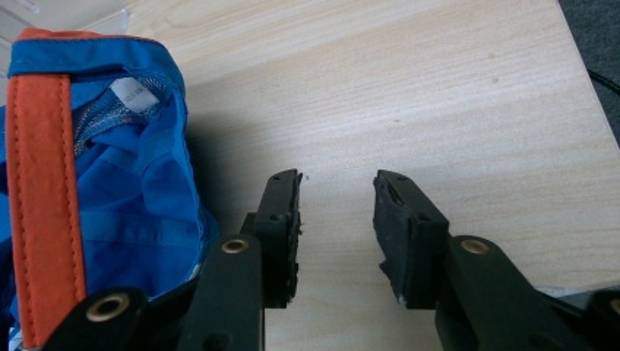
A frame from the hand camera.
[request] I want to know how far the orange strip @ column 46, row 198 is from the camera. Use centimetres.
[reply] about 10.2cm
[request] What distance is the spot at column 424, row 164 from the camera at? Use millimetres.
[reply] about 128mm
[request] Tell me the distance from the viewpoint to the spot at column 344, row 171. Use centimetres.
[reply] about 14.0cm
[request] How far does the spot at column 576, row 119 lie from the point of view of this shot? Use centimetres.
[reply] about 11.2cm
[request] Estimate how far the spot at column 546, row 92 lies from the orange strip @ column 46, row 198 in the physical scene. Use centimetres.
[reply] about 17.9cm
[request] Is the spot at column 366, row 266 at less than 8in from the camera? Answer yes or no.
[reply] yes
